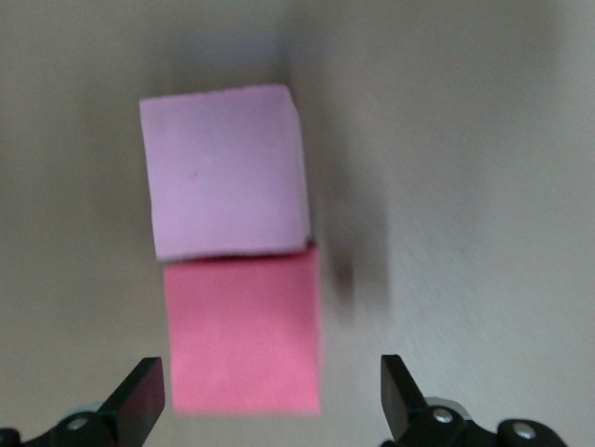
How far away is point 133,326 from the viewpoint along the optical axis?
210mm

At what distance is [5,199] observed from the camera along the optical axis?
0.699 feet

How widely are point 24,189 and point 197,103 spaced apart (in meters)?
0.143

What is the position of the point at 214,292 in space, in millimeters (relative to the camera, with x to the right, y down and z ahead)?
(-32, 27, 143)

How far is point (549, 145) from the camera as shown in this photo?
18.7 cm

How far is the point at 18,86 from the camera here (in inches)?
8.25

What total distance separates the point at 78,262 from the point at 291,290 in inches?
5.59

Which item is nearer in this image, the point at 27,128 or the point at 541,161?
the point at 541,161

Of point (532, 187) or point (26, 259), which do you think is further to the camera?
point (26, 259)

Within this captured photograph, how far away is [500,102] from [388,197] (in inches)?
2.91

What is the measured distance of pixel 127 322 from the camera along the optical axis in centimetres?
21.0

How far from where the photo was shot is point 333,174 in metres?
0.197

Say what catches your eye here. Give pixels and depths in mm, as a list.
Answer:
- red block [245, 330]: 143 mm

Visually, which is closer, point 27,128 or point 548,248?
point 548,248

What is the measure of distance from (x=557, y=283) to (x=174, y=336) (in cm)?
18.8

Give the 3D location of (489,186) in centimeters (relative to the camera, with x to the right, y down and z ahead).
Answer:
(9.9, -1.9, 19.0)

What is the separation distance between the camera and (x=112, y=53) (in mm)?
204

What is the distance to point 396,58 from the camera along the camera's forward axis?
0.192m
